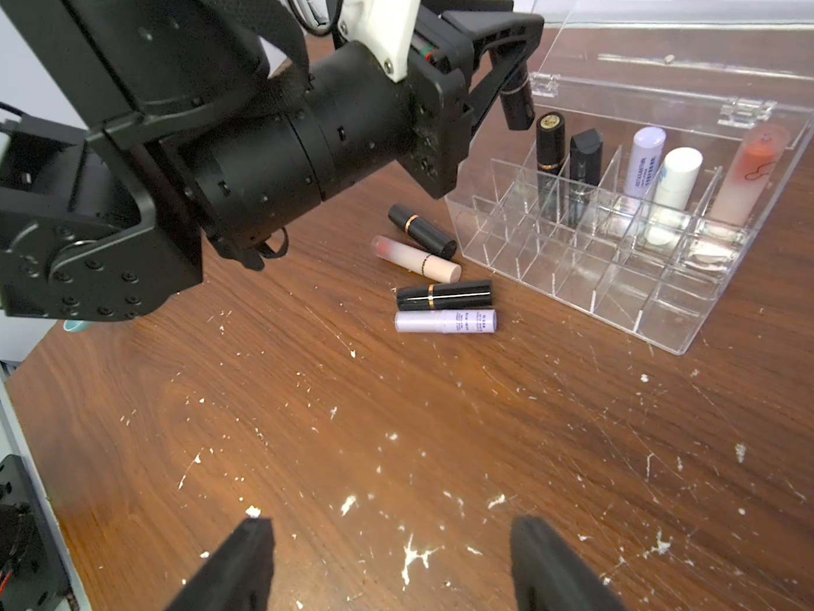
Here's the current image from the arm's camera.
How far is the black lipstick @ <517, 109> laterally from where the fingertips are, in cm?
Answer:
9.7 centimeters right
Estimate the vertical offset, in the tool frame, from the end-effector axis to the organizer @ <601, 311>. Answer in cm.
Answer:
4.0 centimeters down
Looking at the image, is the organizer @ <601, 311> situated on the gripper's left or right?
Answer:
Right
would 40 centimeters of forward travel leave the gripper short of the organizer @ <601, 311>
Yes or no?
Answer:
No
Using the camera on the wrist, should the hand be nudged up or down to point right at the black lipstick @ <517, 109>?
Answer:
Up
